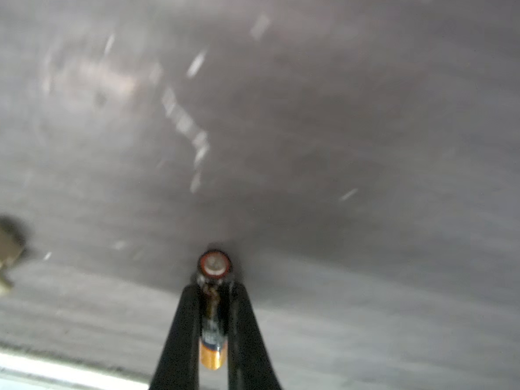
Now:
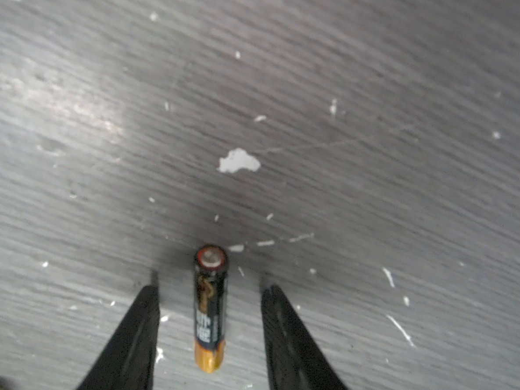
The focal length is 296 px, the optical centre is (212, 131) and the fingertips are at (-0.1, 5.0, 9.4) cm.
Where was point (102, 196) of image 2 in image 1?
out of view
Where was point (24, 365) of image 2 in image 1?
[26, 195]
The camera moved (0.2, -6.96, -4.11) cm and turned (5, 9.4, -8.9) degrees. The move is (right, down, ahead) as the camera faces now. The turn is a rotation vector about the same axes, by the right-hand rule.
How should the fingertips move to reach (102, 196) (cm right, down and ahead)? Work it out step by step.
In image 1: out of view, so can't triangulate
Estimated depth ≈ 8.4 cm
Right of the camera = (x - centre x) * depth / focal length = (102 - 212) * 8.4 / 296 = -3.1 cm
Down from the camera = (y - centre y) * depth / focal length = (196 - 131) * 8.4 / 296 = 1.8 cm
From the fingertips = (right, down, depth) - fingertips = (-3.1, 1.8, 8.4) - (-0.1, 5.0, 9.4) = (-3.0, -3.2, -1.0) cm
Would closing now pinch that exact spot? no
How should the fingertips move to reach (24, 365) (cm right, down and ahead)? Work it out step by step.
In image 1: (26, 195)
Lens distortion: small
With the camera's turn undone = (26, 195) rotated by (-5, -9.4, 8.9) degrees = (-67, 195)
Parallax in y = 195 - 365 = -170 px
Pixels from centre = 195 - 131 = 64 px
Depth = (focal length * move down - pixels from centre * move ahead) / parallax = (296 * (-6.96) - 64 * (-4.11)) / (-170) = (-2060.16 - (-263.04)) / (-170) = -1797.12 / (-170) = 10.6 cm
Right of the camera ≈ -6.7 cm
Down from the camera ≈ 7.9 cm
From the fingertips = (right, down, depth) - fingertips = (-6.7, 7.9, 10.6) - (-0.1, 5.0, 9.4) = (-6.6, 2.9, 1.2) cm
Would closing now pinch that exact spot? no
